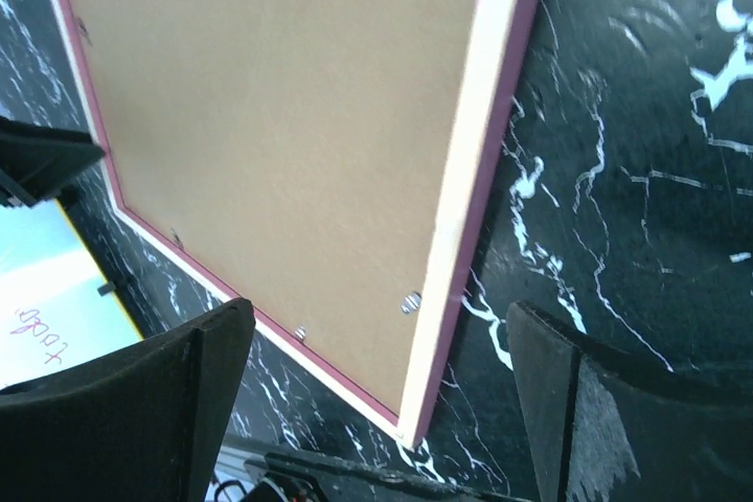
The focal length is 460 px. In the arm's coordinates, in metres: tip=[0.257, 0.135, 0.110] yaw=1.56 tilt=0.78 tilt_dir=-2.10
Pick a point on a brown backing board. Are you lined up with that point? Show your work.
Brown backing board: pixel (278, 101)
Where the gripper would land if lowered straight down: (518, 213)
Offset right in the picture ≈ -0.167 m
Offset up in the picture ≈ 0.032 m
Picture right, in the arm's axes = (cos(yaw), sin(yaw)) = (cos(1.56), sin(1.56)) = (0.011, 1.000)
Picture up, in the arm's axes = (-sin(yaw), cos(yaw)) = (-1.000, 0.011)
Move = offset right × picture right + offset up × picture up = -0.167 × (0.011, 1.000) + 0.032 × (-1.000, 0.011) = (-0.034, -0.167) m
New position = tip + move = (0.257, 0.135) + (-0.034, -0.167) = (0.223, -0.032) m
Length of the move = √((-0.034)² + (-0.167)²) = 0.170 m
Lined up (within 0.02 m)? 0.170 ≥ 0.02, so no
